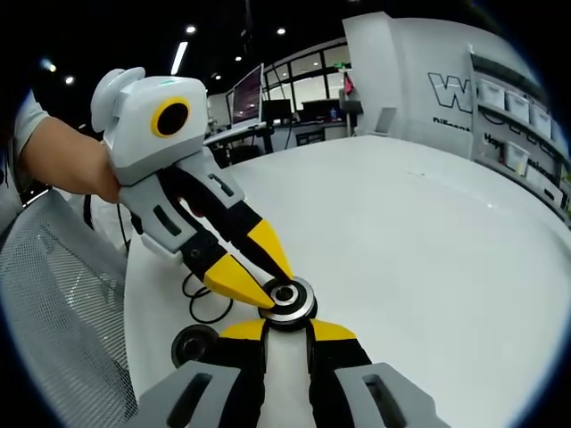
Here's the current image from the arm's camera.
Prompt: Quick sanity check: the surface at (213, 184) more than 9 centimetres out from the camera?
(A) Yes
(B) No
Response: A

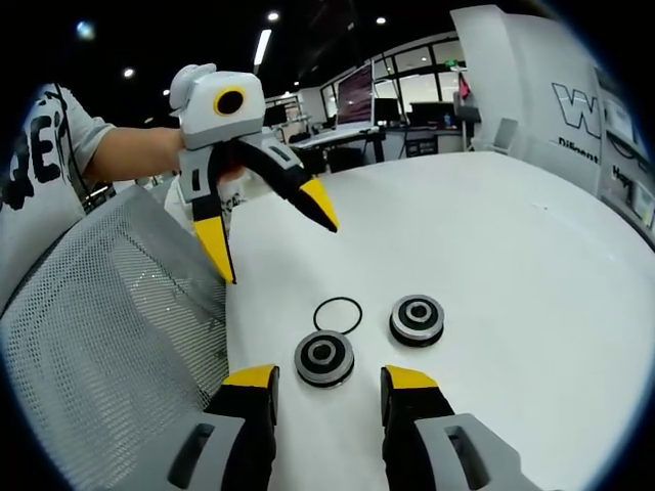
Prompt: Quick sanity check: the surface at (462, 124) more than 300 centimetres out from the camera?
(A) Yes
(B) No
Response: B

